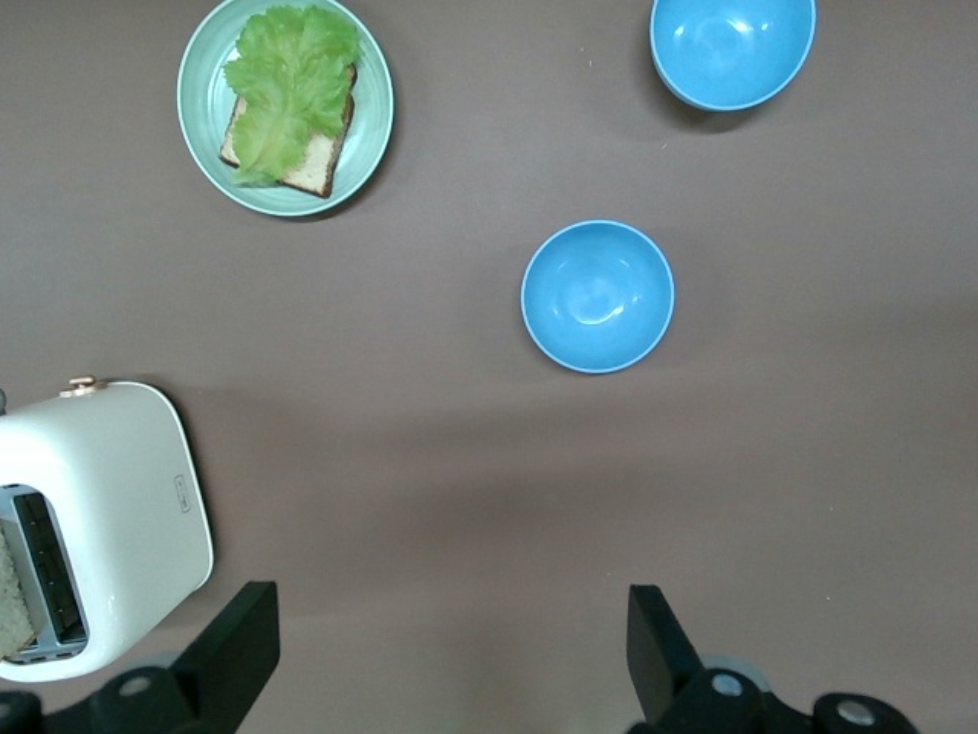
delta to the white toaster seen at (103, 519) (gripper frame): left by 30.1cm / down by 8.0cm / forward by 29.6cm
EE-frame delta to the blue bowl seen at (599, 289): right by 11.0cm / up by 10.6cm / forward by 40.7cm
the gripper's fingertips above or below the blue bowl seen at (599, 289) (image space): below
